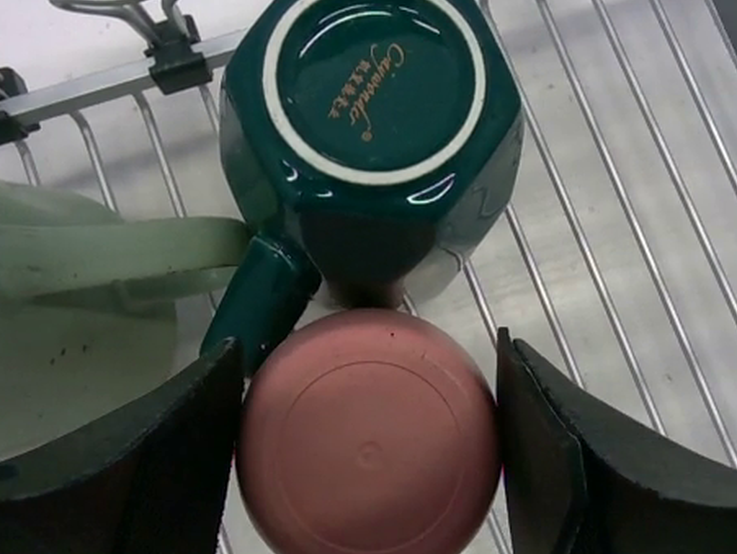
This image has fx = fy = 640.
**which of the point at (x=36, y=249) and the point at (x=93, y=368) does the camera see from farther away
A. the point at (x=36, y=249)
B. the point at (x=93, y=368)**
B

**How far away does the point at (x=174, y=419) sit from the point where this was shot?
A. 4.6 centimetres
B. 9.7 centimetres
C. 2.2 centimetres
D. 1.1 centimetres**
B

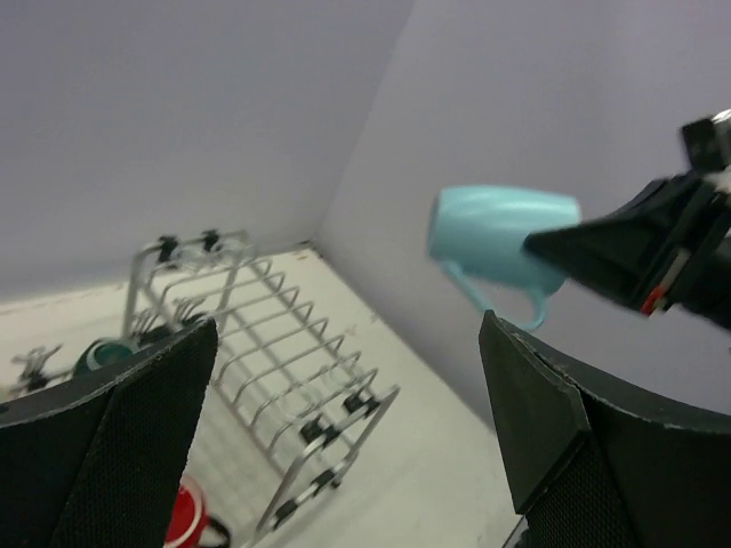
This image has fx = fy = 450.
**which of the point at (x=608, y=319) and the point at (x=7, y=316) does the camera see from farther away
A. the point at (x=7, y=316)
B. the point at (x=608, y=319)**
B

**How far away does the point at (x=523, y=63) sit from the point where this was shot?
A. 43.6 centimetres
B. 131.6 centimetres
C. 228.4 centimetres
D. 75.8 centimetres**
D

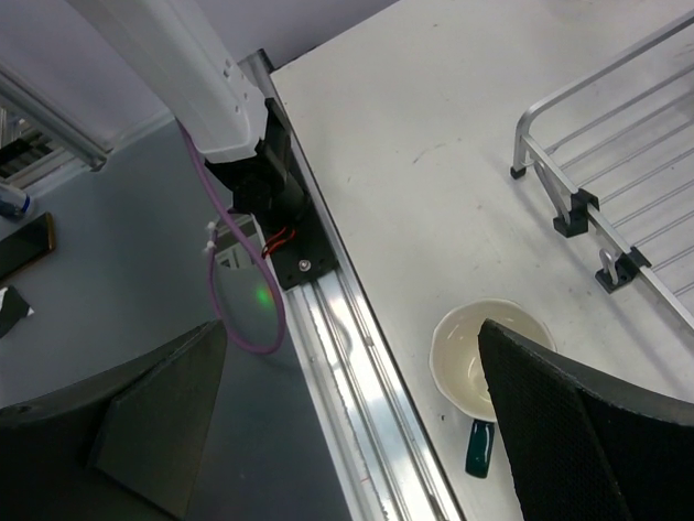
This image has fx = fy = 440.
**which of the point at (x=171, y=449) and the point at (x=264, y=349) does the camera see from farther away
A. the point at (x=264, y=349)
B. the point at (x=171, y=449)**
A

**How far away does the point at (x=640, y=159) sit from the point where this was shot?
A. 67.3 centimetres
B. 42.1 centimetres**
B

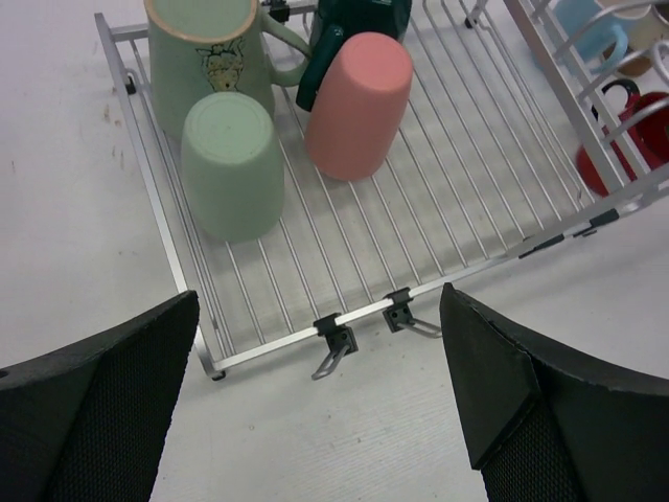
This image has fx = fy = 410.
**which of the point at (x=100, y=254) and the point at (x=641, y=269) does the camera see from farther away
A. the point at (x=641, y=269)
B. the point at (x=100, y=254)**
A

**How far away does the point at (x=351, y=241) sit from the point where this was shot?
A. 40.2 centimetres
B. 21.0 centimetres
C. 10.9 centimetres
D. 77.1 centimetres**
A

